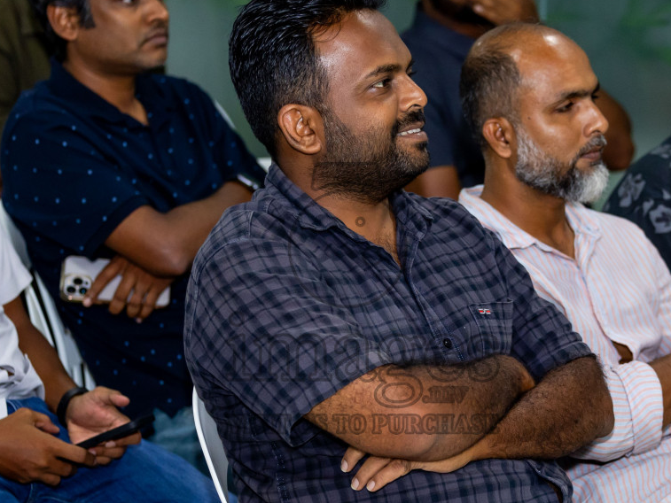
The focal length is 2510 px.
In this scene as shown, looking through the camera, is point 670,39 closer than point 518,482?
No

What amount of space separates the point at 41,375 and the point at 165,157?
2.53 ft

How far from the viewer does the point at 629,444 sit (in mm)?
3953

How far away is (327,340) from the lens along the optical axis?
3145mm

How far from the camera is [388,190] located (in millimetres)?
3703

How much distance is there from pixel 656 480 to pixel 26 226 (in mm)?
1490

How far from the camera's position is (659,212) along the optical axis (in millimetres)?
4863

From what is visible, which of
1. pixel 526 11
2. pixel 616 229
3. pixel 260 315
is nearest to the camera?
pixel 260 315

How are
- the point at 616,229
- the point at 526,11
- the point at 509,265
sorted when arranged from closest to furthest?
the point at 509,265, the point at 616,229, the point at 526,11

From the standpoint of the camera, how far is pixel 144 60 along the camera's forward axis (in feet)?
17.5

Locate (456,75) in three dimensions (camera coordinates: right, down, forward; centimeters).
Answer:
(31, -46, 650)

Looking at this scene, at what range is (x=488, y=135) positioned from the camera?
4608 millimetres

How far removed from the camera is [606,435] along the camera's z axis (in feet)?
12.4

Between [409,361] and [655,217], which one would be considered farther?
[655,217]

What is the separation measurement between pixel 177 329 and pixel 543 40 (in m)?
1.05

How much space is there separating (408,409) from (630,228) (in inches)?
63.9

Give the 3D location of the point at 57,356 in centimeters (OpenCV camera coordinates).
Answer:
(-54, 21, 490)

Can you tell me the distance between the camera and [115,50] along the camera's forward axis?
528 centimetres

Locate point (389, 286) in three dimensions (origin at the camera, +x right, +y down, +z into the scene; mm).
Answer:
(77, 50, 3591)

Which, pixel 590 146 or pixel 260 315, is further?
pixel 590 146

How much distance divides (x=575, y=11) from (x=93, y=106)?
9.69ft

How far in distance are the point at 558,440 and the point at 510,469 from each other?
12 cm

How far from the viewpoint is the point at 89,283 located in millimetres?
5029
